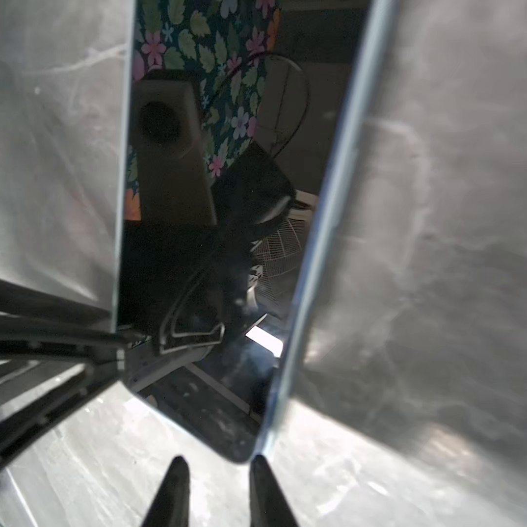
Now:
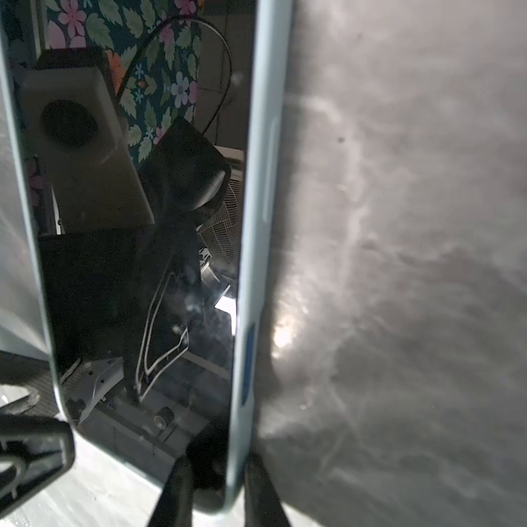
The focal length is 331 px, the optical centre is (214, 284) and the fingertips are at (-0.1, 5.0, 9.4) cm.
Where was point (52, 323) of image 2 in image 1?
[120, 285]
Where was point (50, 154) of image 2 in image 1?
[140, 145]
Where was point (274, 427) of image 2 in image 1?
[329, 385]
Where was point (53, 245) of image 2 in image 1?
[132, 226]
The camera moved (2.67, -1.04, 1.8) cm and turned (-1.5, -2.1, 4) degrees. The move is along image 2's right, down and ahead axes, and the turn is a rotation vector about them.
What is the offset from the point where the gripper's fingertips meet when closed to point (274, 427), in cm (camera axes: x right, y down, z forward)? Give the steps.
Match in image 1: (329, 385)
Lens distortion: small
Corrected for the turn = (329, 385) rotated by (1.5, 2.1, -4) degrees = (348, 368)
Shift in x = 348 - 274 = 74 px
Pixels from centre = 348 - 214 = 134 px
Depth = (focal length * move right - pixels from centre * move ahead) / shift = (331 * 2.67 - 134 * 1.8) / 74 = (883.77 - 241.2) / 74 = 642.57 / 74 = 8.7 cm
Right of the camera ~ 1.6 cm
Down from the camera ~ 3.5 cm
Offset = (right, down, depth) - fingertips = (1.6, 3.5, 8.7) - (-0.1, 5.0, 9.4) = (1.7, -1.5, -0.7) cm
Would the fingertips close on that exact spot? maybe
